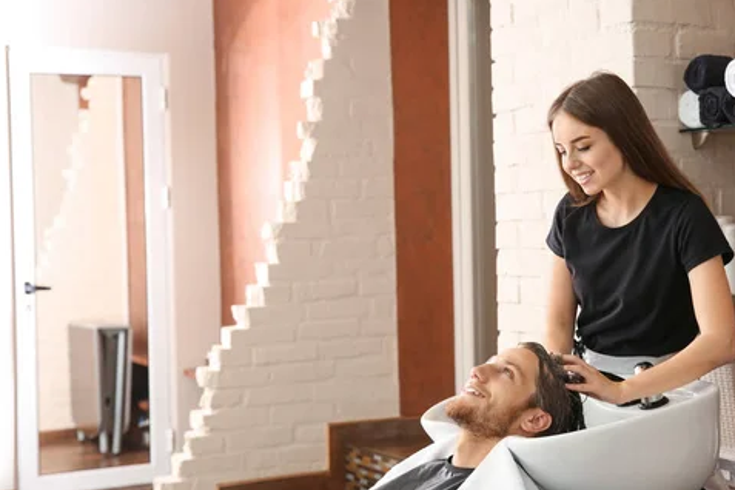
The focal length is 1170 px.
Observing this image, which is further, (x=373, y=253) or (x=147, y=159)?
(x=147, y=159)

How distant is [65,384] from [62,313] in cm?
31

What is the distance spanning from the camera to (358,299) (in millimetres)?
4261

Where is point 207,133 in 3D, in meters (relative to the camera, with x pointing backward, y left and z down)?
(-5.51, 0.75, -0.52)

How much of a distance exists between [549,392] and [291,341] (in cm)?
237

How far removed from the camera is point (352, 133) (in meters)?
4.21

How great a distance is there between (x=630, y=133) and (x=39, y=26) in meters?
3.71

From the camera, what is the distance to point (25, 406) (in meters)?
5.16

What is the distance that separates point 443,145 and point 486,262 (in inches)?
18.3

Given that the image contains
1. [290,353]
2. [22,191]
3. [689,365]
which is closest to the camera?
[689,365]

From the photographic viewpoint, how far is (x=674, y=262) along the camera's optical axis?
82.6 inches

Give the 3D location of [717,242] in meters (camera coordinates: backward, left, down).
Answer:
(-2.06, -0.62, 0.00)

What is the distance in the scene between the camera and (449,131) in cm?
434

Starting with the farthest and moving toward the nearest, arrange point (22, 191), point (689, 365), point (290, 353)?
point (22, 191), point (290, 353), point (689, 365)

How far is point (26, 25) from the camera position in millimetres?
5173

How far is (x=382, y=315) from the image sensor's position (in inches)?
169

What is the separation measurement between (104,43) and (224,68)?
55 cm

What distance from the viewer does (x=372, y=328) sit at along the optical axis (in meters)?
4.29

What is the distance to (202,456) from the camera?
4096 millimetres

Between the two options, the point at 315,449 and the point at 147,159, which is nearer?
the point at 315,449

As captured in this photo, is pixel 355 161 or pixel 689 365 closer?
pixel 689 365

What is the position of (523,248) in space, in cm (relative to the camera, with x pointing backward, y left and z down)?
(-315, -42, 1)

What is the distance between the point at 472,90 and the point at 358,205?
59 cm
